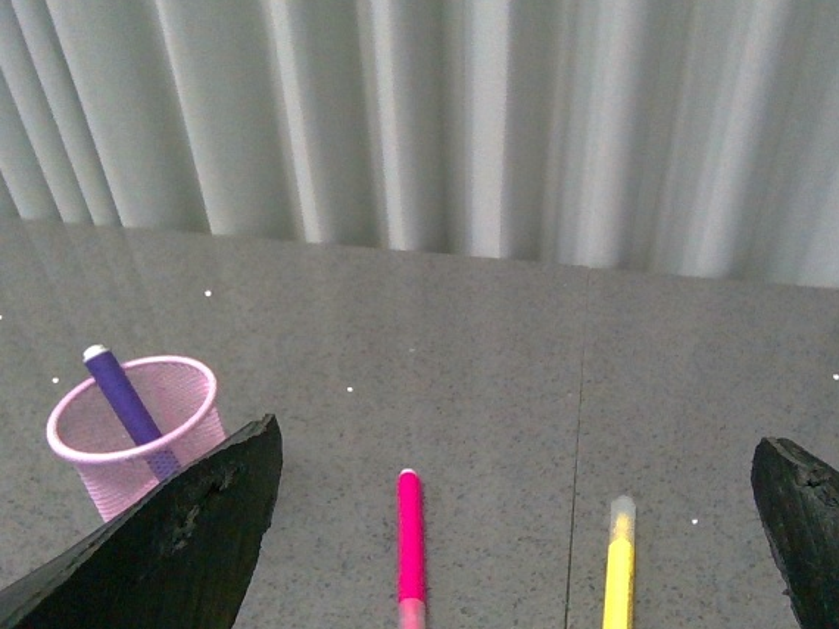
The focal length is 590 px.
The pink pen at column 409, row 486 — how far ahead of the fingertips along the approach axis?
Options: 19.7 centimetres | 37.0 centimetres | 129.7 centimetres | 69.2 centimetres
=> 19.7 centimetres
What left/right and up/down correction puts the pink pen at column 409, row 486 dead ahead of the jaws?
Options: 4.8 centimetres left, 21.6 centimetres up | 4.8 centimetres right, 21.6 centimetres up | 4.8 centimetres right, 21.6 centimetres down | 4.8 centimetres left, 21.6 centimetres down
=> 4.8 centimetres left, 21.6 centimetres down
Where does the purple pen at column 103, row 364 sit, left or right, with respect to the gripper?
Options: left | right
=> left
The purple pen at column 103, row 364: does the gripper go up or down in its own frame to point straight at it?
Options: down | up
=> down
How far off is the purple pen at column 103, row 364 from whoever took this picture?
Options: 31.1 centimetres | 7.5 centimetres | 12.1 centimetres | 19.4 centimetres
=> 31.1 centimetres
